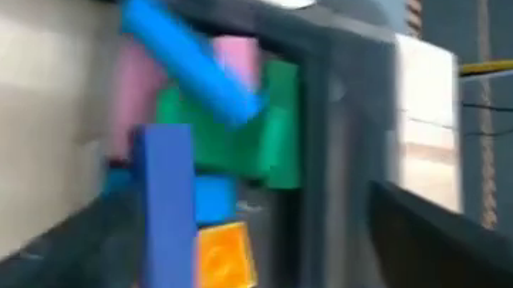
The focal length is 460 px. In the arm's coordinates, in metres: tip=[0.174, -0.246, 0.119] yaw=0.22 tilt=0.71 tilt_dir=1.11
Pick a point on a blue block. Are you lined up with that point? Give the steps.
Blue block: pixel (162, 149)
Spot straight below the gripper: (112, 203)
Gap right in the picture ≈ 0.006 m
Gap up in the picture ≈ 0.022 m
Picture right, in the arm's axes = (cos(yaw), sin(yaw)) = (cos(0.22), sin(0.22)) = (0.976, 0.218)
Picture up, in the arm's axes = (-sin(yaw), cos(yaw)) = (-0.218, 0.976)
Move = gap right × picture right + gap up × picture up = 0.006 × (0.976, 0.218) + 0.022 × (-0.218, 0.976) = (0.001, 0.023) m
New position = tip + move = (0.174, -0.246) + (0.001, 0.023) = (0.175, -0.223) m
Length of the move = √(0.001² + 0.023²) = 0.023 m
Lined up (within 0.02 m)? 0.023 ≥ 0.02, so no
